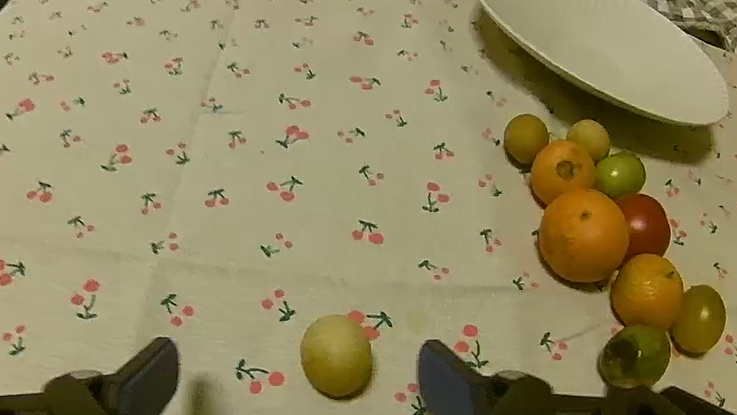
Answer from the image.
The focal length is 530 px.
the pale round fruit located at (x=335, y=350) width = 2.4 centimeters.
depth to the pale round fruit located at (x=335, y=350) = 17.1 centimeters.
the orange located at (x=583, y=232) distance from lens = 19.7 centimeters.
